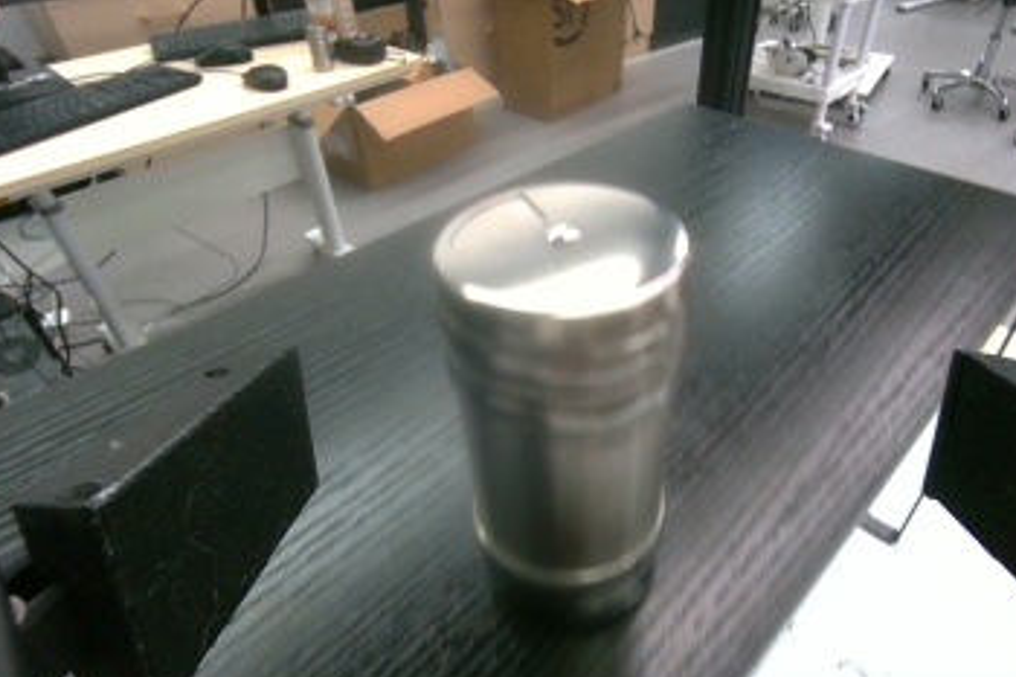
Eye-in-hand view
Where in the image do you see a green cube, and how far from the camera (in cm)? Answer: I can't see the green cube here.
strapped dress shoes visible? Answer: No
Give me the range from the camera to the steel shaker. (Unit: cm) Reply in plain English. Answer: About 9.1 cm from the camera.
